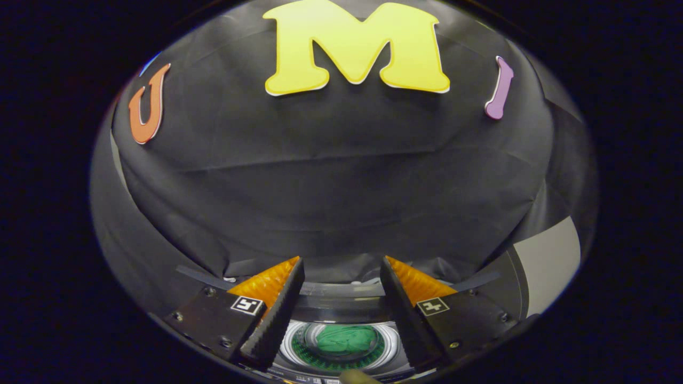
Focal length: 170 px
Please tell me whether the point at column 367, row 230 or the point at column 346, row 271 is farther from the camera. point at column 346, row 271
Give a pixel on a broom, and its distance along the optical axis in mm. not visible
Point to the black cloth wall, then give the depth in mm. column 330, row 176, 405 millimeters
